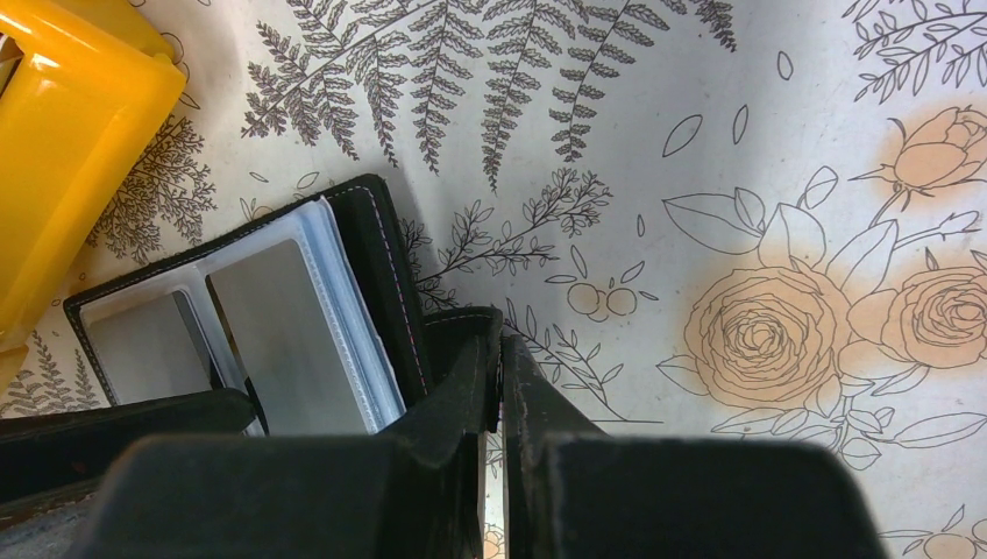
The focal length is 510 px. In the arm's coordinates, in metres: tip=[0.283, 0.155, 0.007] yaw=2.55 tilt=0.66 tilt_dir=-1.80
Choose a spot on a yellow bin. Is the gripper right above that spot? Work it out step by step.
Yellow bin: pixel (91, 93)
Spot straight below the gripper: (499, 341)
Error right in the picture ≈ -0.093 m
Error up in the picture ≈ 0.072 m
Picture right, in the arm's axes = (cos(yaw), sin(yaw)) = (cos(2.55), sin(2.55)) = (-0.830, 0.558)
Picture up, in the arm's axes = (-sin(yaw), cos(yaw)) = (-0.558, -0.830)
Move = error right · picture right + error up · picture up = -0.093 · (-0.830, 0.558) + 0.072 · (-0.558, -0.830) = (0.037, -0.112) m
Target = tip + move = (0.283, 0.155) + (0.037, -0.112) = (0.320, 0.043) m
Distance to move = √(0.037² + (-0.112)²) = 0.118 m
Lined up (within 0.02 m)? 0.118 ≥ 0.02, so no
